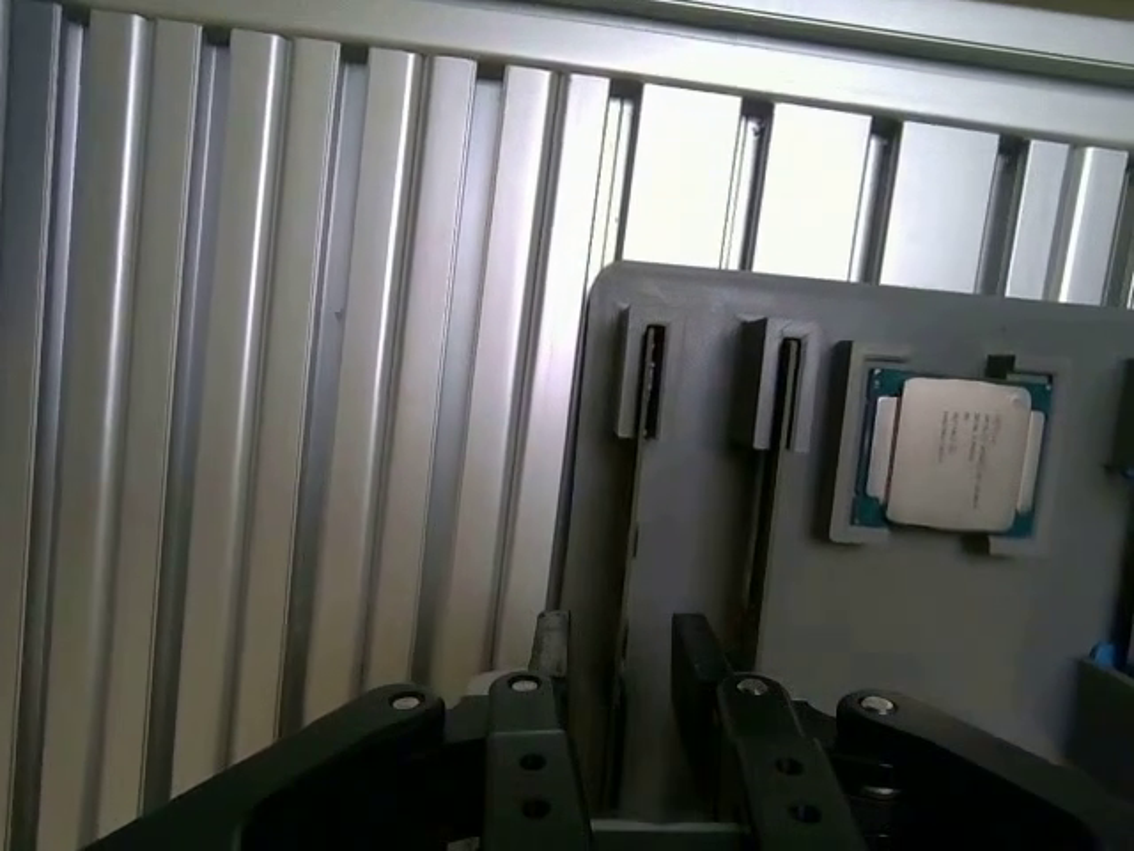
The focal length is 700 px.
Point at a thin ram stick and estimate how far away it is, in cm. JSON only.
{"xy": [649, 382], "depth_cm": 18.3}
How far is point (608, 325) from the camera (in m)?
0.208
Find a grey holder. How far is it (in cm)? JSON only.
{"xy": [851, 621], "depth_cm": 21.2}
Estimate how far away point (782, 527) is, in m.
0.209
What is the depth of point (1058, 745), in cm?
21.7
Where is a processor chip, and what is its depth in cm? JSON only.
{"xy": [952, 452], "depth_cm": 19.6}
